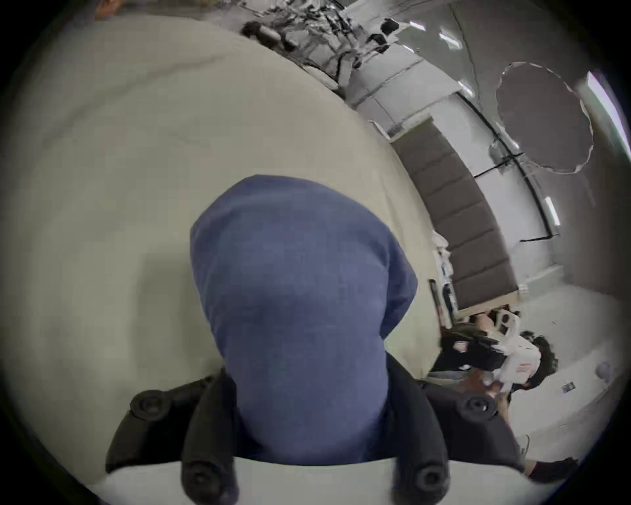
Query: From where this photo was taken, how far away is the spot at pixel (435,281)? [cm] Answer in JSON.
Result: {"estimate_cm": 54.0}
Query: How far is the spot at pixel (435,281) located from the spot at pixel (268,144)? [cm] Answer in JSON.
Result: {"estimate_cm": 61.6}
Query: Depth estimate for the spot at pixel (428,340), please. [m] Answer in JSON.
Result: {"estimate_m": 0.346}
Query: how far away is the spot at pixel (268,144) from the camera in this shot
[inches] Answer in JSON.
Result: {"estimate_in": 7.7}
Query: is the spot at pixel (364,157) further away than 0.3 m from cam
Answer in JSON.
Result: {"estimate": true}
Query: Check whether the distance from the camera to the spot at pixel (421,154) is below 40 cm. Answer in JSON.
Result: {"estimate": false}
